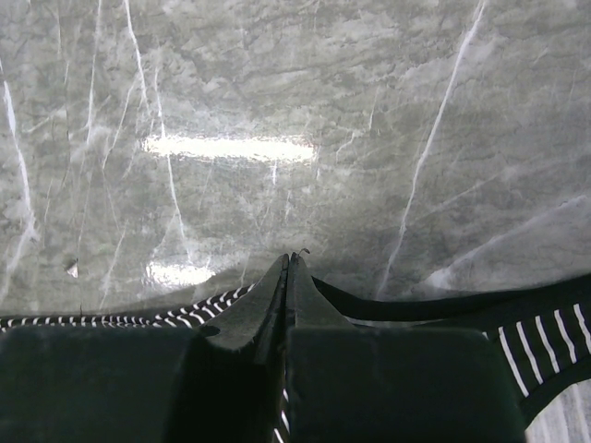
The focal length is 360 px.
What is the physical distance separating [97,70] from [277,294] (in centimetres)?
19.6

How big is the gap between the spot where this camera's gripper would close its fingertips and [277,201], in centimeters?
6.3

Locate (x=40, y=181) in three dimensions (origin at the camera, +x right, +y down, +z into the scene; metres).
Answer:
(-0.173, -0.025, 0.237)

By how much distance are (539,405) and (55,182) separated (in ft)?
1.046

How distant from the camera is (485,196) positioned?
182mm

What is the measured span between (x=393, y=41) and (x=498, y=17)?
1.88 inches

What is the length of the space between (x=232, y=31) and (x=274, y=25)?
24 millimetres

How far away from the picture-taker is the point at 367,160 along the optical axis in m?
0.191

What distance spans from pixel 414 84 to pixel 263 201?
0.100 metres

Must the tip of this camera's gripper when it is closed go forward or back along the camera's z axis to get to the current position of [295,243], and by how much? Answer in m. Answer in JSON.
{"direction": "forward", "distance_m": 0.058}

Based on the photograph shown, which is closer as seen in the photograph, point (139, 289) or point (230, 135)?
point (230, 135)

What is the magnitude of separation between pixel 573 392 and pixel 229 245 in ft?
0.667

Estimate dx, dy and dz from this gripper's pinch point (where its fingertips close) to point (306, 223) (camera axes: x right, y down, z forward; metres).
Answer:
(0.007, -0.016, 0.055)

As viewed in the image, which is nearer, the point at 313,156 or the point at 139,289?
the point at 313,156

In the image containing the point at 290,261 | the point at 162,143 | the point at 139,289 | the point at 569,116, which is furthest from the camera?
the point at 139,289

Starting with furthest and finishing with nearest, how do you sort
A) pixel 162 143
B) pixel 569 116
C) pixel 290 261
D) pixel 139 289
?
pixel 139 289 > pixel 162 143 > pixel 569 116 > pixel 290 261

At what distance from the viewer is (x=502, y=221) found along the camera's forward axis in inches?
7.17

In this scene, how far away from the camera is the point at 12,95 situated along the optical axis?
0.229 metres

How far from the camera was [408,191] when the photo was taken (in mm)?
189

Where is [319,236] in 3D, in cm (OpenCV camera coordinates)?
(0.9, 1.0, 20.3)

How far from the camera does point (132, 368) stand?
0.103ft

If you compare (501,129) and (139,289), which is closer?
(501,129)

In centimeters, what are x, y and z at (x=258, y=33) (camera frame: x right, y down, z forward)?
(-2.4, -9.9, 19.1)

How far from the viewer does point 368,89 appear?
0.606 ft

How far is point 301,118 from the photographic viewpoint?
19.4 cm

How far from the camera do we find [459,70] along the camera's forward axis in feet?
0.572

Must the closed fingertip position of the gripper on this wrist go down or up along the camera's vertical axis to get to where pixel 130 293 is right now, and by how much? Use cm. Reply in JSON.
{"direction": "down", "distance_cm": 3.0}
